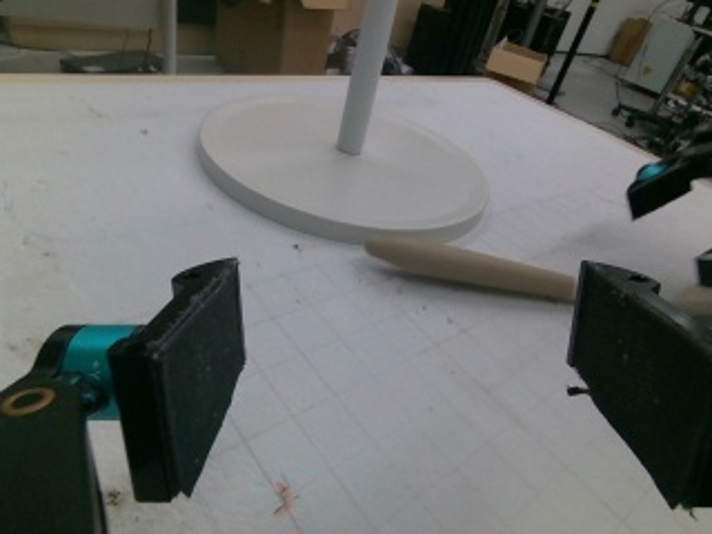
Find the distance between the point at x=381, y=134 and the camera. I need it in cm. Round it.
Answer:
About 39 centimeters.
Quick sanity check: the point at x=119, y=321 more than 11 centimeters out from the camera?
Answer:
Yes.
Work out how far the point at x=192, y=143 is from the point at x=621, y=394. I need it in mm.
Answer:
About 312 millimeters.
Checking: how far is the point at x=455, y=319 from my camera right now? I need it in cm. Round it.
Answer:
About 24 centimeters.
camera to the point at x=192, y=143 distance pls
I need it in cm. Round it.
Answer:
About 33 centimeters.
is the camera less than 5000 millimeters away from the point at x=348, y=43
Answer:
Yes.
